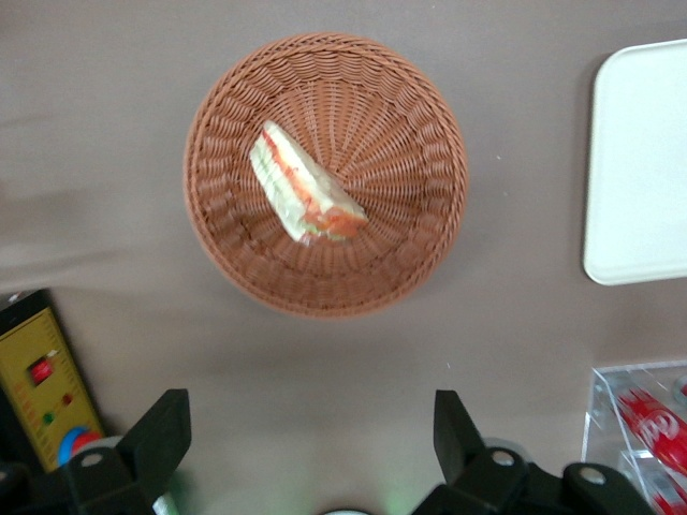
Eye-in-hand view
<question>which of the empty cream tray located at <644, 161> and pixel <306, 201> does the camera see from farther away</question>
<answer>the empty cream tray located at <644, 161></answer>
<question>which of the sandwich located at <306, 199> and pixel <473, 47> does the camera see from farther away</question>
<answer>pixel <473, 47></answer>
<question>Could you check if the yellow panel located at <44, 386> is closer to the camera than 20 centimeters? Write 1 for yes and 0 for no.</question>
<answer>0</answer>
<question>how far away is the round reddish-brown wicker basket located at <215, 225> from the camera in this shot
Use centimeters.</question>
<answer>45.6 centimeters</answer>
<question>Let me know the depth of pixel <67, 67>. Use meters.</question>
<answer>0.444 meters</answer>
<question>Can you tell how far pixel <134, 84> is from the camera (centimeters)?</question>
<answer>44.9 centimeters</answer>
